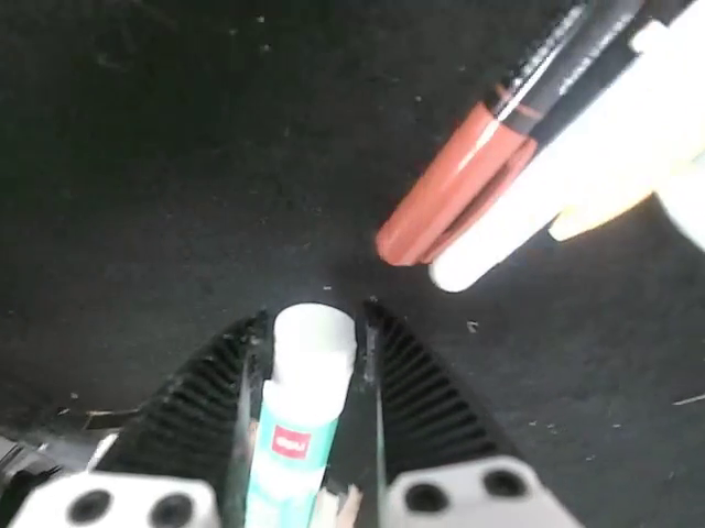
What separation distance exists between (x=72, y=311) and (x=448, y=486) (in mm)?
129

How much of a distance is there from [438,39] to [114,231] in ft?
0.313

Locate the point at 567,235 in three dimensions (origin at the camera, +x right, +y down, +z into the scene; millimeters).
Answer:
(52, -5, 117)

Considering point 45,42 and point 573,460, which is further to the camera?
point 573,460

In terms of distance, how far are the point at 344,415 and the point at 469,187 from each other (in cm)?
10.1

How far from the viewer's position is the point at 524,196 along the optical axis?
10.5 cm

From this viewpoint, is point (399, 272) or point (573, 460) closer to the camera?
point (399, 272)

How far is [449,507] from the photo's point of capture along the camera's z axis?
0.242 feet

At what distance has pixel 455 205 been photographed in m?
0.108

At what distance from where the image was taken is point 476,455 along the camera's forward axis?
84 mm

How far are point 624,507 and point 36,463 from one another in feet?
0.778

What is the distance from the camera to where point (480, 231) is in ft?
0.369

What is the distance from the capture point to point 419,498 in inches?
3.04

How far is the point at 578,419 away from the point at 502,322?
51 mm

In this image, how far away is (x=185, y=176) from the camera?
12.2cm

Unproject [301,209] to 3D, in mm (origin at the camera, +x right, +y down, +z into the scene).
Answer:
(-11, -12, 124)

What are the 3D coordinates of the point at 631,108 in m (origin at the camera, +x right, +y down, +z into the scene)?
(0.052, -0.027, 0.092)

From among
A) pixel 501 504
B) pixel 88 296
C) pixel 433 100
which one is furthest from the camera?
pixel 88 296

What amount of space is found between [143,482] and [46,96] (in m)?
0.087

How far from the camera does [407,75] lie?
102 mm

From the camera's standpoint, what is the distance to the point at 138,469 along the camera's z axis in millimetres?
81

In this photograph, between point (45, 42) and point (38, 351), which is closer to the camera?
point (45, 42)

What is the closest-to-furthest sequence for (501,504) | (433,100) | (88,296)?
(501,504), (433,100), (88,296)
